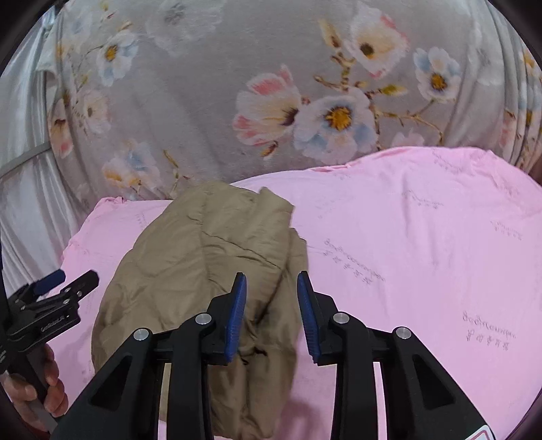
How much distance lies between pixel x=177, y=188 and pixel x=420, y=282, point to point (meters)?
0.647
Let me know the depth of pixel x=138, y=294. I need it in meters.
0.179
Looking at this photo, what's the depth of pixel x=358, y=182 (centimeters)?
43.5
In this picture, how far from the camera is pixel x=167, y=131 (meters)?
0.465
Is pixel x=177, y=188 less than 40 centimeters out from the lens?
No.
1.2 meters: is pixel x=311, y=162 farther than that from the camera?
No.
